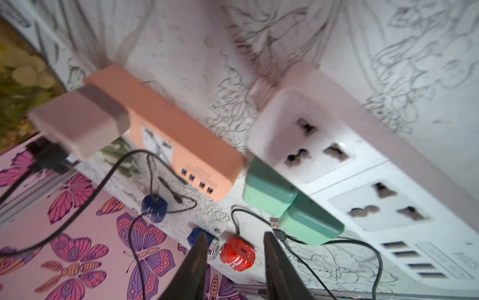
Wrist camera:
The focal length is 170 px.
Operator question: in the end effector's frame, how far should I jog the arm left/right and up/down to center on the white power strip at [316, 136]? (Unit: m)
Right: 0.040 meters, then up: 0.055 meters.
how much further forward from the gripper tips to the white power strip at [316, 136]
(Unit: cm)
1.5 centimeters.
